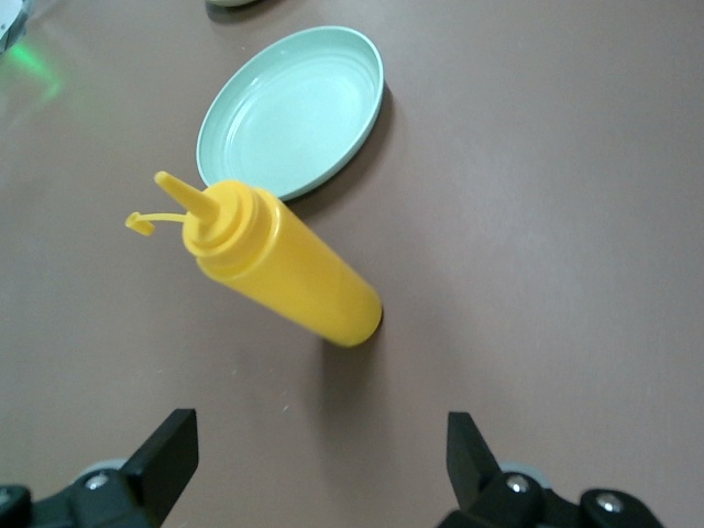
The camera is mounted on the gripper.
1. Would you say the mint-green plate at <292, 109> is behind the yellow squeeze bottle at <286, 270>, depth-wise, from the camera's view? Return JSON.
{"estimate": true}
